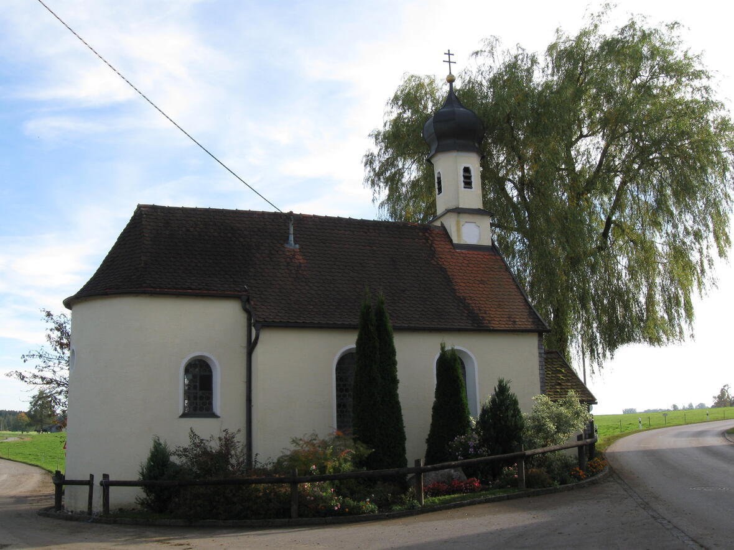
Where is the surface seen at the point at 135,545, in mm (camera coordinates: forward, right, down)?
(11133, -3511, 4111)

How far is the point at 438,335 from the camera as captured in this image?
19.4m

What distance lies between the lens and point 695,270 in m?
23.6

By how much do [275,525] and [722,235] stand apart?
58.1 feet

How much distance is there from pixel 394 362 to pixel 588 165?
12212 millimetres

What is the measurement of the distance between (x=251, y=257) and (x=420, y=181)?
1014cm

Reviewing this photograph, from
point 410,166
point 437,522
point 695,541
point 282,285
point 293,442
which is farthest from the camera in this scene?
point 410,166

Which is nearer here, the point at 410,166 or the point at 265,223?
the point at 265,223

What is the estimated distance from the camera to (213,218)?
66.0ft

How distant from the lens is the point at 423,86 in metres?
28.5

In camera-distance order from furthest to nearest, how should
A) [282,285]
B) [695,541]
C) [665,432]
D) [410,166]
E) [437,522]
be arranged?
1. [665,432]
2. [410,166]
3. [282,285]
4. [437,522]
5. [695,541]

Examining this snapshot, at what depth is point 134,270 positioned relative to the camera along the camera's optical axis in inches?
698

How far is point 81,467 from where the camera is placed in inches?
671

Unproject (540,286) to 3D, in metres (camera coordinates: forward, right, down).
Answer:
(23.55, 5.59, 0.36)

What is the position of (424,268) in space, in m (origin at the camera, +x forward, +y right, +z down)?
(21.30, 1.67, -0.20)

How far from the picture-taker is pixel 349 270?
66.4 feet

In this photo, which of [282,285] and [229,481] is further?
[282,285]

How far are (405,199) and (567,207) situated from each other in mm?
6774

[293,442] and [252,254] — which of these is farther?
[252,254]

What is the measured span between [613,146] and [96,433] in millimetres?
18526

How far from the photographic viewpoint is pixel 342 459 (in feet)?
49.0

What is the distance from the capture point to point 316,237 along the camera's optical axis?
2094 cm

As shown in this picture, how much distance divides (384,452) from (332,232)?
24.5ft
